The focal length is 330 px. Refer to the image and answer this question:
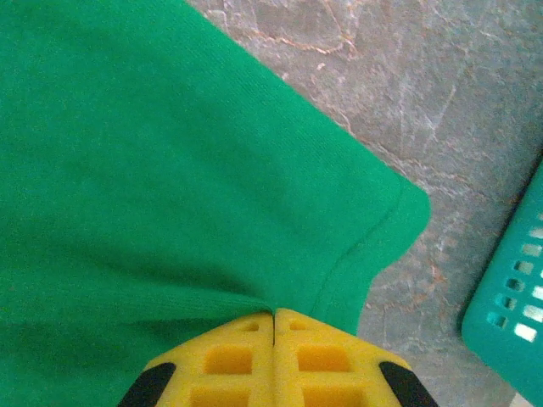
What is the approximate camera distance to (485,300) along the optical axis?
0.183 m

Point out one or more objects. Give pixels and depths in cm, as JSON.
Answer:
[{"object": "green cloth", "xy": [153, 169], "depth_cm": 8.3}]

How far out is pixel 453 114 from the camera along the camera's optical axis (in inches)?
5.83

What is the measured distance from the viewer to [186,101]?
0.083 m

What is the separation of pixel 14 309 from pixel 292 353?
62 millimetres

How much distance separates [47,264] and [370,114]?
0.109m

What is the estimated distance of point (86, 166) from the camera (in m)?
0.075

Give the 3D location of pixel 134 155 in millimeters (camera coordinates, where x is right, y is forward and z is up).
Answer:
(-34, 80, 11)

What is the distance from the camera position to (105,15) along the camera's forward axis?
0.071 m

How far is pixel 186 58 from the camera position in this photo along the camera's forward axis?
8.0 cm

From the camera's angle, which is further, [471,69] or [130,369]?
[471,69]

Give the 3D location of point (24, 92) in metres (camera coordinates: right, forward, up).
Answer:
(-0.051, 0.067, 0.022)

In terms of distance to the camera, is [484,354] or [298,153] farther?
[484,354]

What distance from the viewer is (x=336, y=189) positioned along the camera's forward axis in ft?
0.373

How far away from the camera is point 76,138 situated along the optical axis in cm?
7.3

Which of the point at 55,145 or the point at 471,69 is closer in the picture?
the point at 55,145
